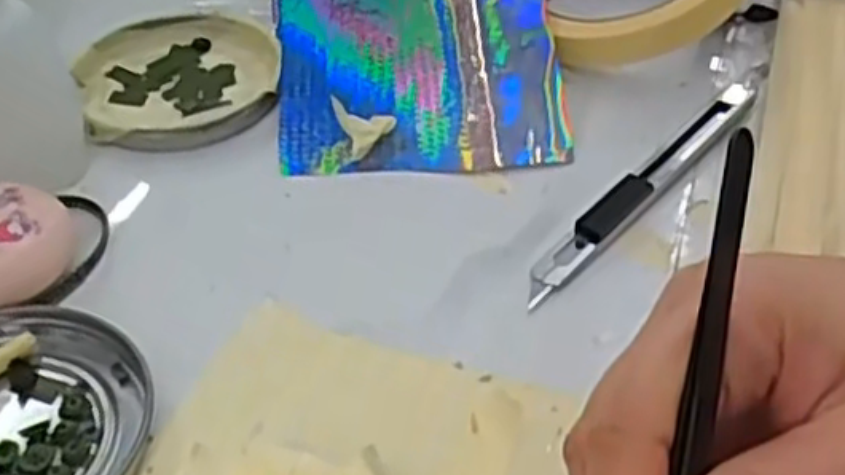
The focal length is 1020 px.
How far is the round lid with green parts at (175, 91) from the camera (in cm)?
39.2
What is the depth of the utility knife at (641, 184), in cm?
34.6
